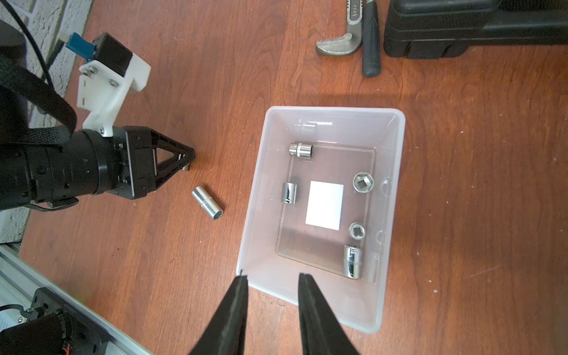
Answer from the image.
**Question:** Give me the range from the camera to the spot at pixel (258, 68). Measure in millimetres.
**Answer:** About 285 millimetres

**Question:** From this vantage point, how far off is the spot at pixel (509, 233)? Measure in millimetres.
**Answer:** About 167 millimetres

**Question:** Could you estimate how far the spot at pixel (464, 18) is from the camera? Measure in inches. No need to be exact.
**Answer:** About 6 inches

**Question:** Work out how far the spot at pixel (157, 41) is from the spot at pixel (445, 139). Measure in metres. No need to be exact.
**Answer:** About 0.49 metres

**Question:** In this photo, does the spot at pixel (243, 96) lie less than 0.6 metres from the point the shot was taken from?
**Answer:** Yes

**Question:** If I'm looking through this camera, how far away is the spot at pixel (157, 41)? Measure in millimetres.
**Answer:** About 388 millimetres

